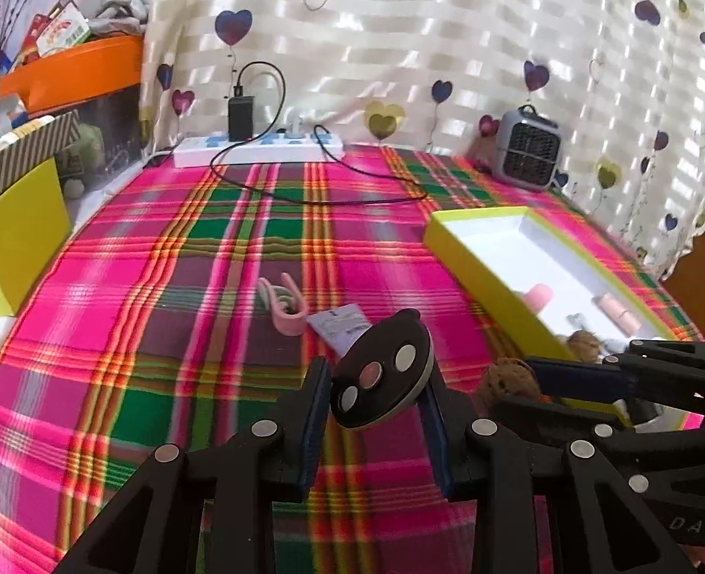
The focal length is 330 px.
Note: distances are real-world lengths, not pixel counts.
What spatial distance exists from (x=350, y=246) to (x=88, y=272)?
249mm

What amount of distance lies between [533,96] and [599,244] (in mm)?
327

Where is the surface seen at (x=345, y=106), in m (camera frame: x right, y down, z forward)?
(-0.015, -0.300, 0.495)

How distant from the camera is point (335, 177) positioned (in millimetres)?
418

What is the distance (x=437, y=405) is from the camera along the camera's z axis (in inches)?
3.42

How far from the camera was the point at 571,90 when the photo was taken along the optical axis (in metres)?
0.45

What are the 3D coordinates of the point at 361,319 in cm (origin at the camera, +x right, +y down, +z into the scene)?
(0.6, 2.1, 21.4)

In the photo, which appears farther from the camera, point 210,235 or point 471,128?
point 471,128

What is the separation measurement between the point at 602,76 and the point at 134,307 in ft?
2.61

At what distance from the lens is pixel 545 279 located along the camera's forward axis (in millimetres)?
291

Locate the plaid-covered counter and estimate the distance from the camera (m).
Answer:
(169,345), 0.190 m

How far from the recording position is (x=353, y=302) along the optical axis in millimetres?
241

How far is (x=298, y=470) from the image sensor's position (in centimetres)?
7.1

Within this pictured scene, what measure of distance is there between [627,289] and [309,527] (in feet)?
1.08

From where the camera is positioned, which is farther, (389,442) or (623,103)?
(623,103)

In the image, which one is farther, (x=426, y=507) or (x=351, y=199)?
(x=351, y=199)

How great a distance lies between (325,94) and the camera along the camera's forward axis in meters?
0.48

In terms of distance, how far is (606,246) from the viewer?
384 mm
